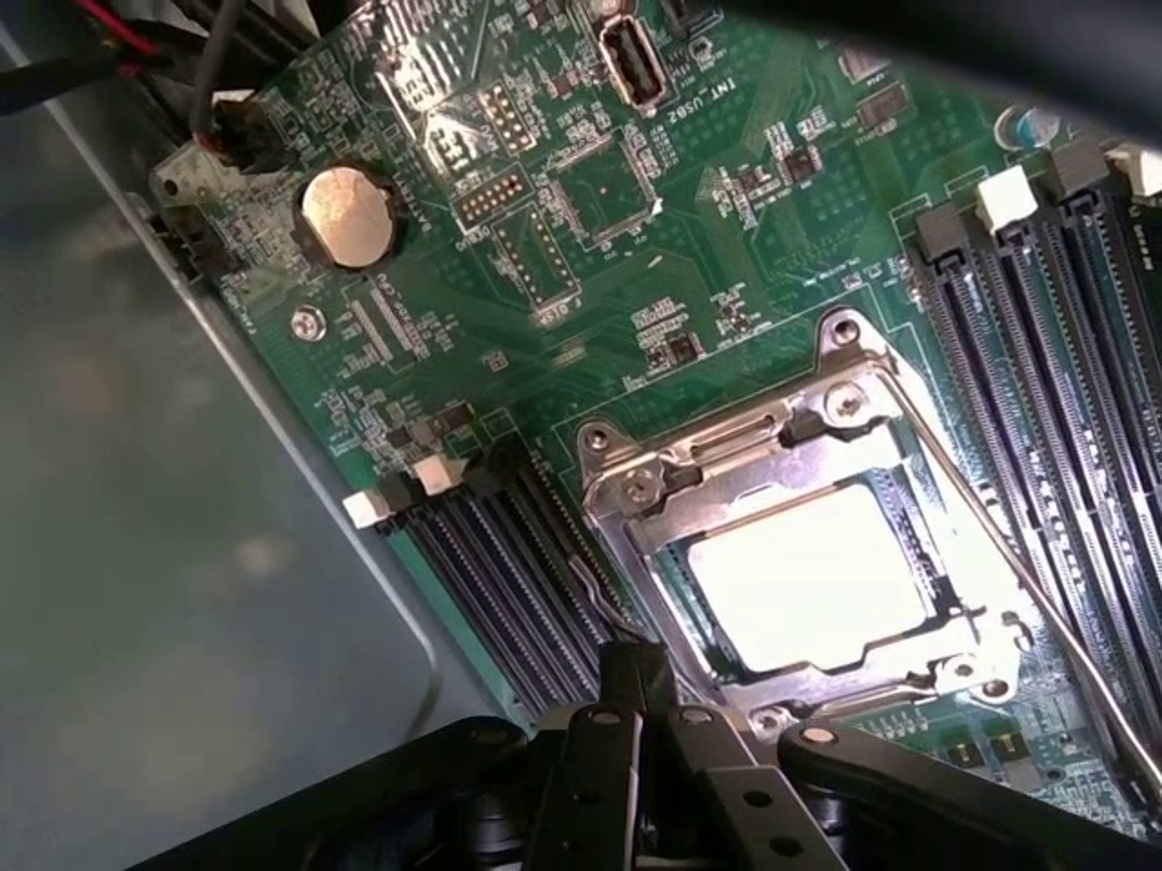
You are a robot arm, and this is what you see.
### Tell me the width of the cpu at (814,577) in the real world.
4.3 centimeters.

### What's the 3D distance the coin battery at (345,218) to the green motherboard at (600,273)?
5.3 centimeters.

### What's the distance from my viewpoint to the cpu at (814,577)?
15.6 centimeters.

